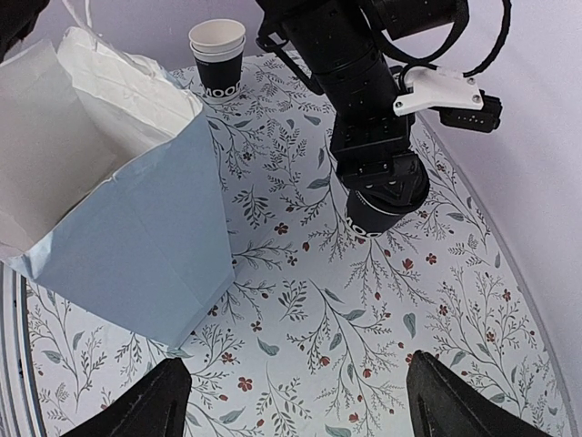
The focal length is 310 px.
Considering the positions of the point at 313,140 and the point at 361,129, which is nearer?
the point at 361,129

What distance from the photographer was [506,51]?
0.337 meters

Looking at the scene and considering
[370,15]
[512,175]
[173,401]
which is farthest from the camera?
[512,175]

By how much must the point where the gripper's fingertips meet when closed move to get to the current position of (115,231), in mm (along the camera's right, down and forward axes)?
(-83, -45, 35)

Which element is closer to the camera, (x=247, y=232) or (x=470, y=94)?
(x=470, y=94)

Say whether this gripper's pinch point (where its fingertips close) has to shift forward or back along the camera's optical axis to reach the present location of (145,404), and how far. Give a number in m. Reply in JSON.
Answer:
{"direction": "back", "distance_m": 0.026}

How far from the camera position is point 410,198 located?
0.295 meters

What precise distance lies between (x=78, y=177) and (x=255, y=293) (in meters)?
0.256

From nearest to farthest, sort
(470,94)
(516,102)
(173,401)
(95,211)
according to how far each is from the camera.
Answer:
(173,401) → (95,211) → (470,94) → (516,102)

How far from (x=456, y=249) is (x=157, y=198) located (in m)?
0.412

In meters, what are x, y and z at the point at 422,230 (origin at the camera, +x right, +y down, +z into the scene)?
(0.188, 0.021, 0.421)

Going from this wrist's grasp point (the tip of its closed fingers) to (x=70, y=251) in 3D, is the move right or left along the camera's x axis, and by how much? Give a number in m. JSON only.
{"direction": "left", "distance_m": 0.095}

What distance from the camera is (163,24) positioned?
1.640 feet

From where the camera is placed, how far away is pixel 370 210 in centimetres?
29.9

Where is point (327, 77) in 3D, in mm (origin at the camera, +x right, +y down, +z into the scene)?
(26, -100, 209)

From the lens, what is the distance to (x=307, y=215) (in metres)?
0.414

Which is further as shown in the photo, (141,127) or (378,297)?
(378,297)

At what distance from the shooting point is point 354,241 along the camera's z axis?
403 millimetres

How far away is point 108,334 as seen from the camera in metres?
0.310

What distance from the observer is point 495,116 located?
0.664 ft

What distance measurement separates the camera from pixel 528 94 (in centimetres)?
33.0

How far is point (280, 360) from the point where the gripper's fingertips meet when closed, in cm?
25.5

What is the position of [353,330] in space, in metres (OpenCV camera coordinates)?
(0.072, 0.136, 0.346)

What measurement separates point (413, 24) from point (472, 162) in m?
0.398

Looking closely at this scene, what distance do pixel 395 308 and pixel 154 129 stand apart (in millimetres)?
331

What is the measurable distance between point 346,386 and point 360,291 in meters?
0.117

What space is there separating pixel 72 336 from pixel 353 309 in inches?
14.00
